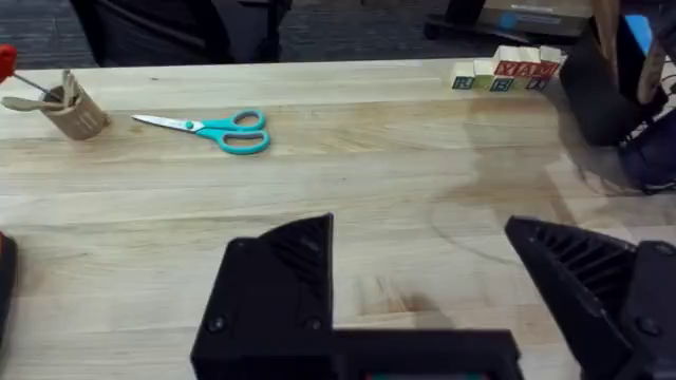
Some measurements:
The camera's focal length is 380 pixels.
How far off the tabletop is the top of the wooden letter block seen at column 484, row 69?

3.3 cm

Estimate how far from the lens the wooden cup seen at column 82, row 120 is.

53.2 cm

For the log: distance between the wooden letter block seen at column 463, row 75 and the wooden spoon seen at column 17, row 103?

60.9 cm

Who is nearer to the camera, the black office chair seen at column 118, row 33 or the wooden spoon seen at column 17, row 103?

The wooden spoon

